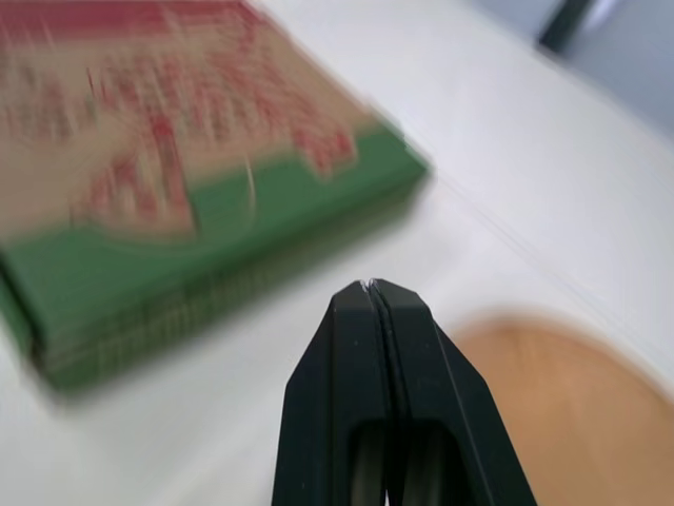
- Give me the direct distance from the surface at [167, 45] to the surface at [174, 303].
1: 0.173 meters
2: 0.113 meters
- 1: 0.173 meters
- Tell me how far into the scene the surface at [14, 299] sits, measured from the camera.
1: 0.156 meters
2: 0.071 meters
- 1: 0.156 meters
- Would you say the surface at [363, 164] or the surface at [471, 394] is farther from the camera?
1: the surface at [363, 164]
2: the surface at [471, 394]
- 1: the surface at [363, 164]
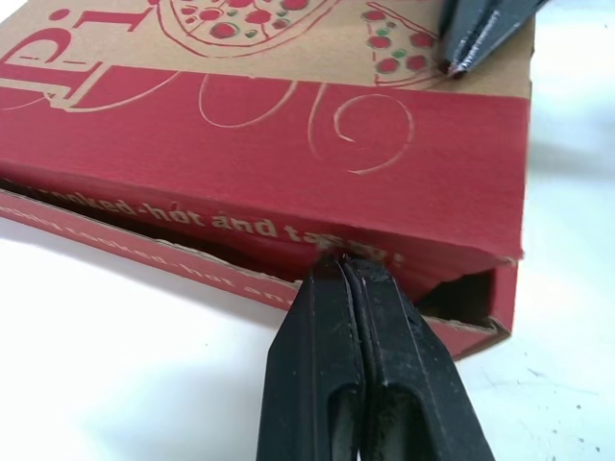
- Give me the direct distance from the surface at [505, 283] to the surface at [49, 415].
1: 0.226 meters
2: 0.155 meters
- 2: 0.155 meters
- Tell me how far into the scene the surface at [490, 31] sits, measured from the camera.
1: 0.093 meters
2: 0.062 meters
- 1: 0.093 meters
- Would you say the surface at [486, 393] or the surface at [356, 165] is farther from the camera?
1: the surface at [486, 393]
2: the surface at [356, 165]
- 1: the surface at [486, 393]
